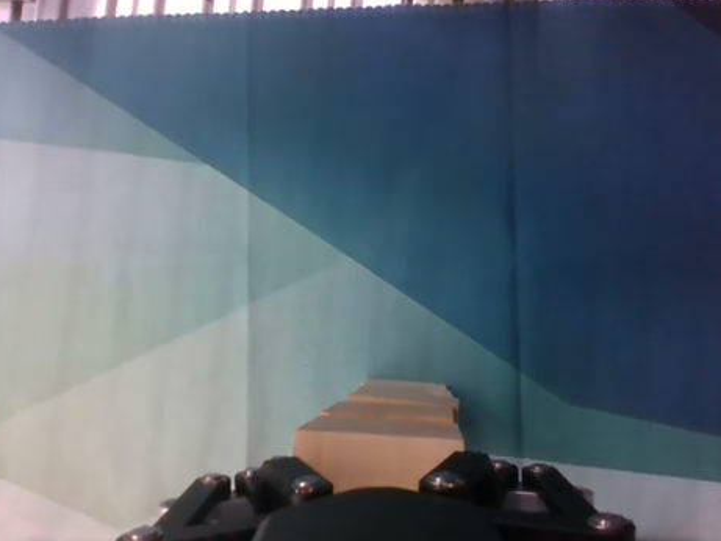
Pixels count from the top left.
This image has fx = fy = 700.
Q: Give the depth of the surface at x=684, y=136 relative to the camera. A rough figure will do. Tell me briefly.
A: 53 cm.
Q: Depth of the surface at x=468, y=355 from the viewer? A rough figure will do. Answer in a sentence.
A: I'd estimate 53 cm.
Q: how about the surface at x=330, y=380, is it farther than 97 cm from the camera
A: no
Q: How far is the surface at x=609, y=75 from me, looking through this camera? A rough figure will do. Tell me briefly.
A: Approximately 54 cm.
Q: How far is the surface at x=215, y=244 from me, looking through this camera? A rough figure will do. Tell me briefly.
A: Approximately 55 cm.
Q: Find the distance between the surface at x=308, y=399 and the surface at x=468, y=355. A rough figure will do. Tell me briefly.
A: Close to 12 cm.
